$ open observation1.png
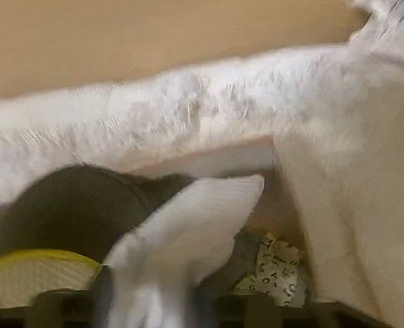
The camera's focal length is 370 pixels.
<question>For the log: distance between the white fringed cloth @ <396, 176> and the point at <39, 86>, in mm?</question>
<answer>244 millimeters</answer>
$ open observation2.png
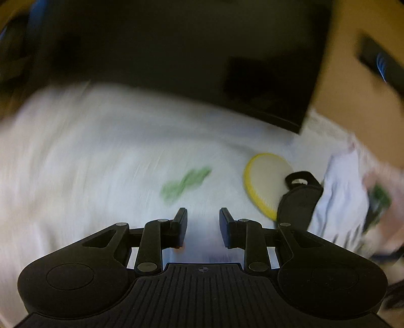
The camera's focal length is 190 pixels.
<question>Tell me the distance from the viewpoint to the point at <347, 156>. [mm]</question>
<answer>About 199 millimeters.</answer>
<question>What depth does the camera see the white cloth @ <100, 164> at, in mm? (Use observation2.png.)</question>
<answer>Maybe 222 millimeters.</answer>
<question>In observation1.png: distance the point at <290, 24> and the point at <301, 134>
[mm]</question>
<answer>About 66 millimeters apart.</answer>
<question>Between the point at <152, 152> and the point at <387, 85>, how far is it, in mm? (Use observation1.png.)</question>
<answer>Estimated: 151 millimeters.</answer>
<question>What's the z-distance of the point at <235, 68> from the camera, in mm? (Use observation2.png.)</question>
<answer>294 millimeters, roughly.</answer>
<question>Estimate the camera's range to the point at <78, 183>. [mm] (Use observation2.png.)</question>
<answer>209 millimeters, roughly.</answer>
